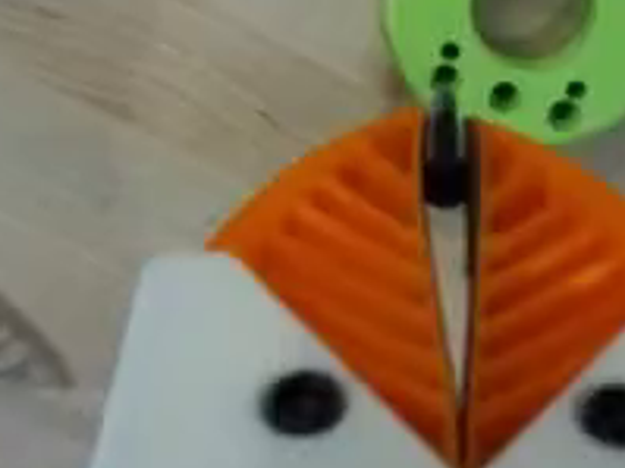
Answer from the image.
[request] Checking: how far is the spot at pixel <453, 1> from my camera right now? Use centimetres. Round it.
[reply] 33
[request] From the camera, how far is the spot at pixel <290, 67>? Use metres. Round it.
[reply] 0.37
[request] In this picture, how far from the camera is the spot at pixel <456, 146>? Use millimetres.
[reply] 188
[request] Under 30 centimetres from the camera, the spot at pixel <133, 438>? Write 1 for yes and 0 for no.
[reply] 1
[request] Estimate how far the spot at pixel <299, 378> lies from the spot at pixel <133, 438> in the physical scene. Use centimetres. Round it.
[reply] 2
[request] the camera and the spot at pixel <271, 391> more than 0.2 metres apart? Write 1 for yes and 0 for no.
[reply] 0
